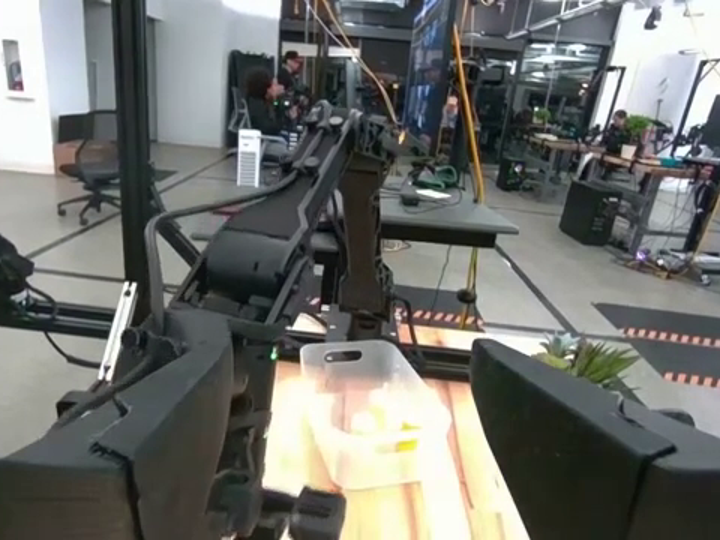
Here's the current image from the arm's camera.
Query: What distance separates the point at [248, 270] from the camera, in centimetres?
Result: 33.0 cm
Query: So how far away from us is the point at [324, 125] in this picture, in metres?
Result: 0.448 m
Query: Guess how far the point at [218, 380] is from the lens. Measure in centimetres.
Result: 8.9 cm
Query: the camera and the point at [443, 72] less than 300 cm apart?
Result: yes
